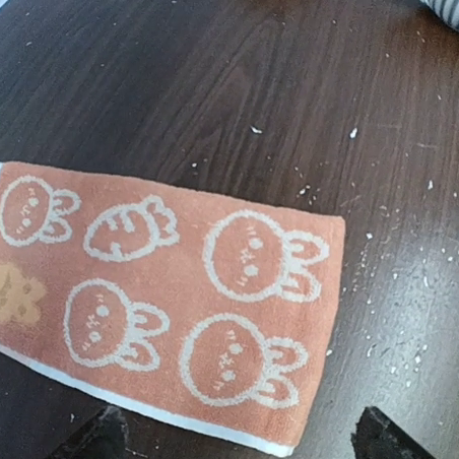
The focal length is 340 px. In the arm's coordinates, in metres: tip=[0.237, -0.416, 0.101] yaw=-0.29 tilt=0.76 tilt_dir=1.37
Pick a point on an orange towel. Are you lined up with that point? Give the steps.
Orange towel: at (182, 305)
Where the gripper would land if lowered vertically: (250, 402)
Error right in the image ≈ -0.037 m
Error up in the image ≈ 0.051 m
Image right, in the arm's axes = (cos(yaw), sin(yaw)) = (cos(-0.29), sin(-0.29)) = (0.958, -0.286)
Image up, in the arm's axes = (-sin(yaw), cos(yaw)) = (0.286, 0.958)
Move = error right · image right + error up · image up = -0.037 · (0.958, -0.286) + 0.051 · (0.286, 0.958) = (-0.021, 0.059) m
Goal = tip + move = (0.237, -0.416) + (-0.021, 0.059) = (0.216, -0.357) m
Length of the move = √((-0.021)² + 0.059²) = 0.063 m
Lined up (within 0.02 m)? 0.063 ≥ 0.02, so no
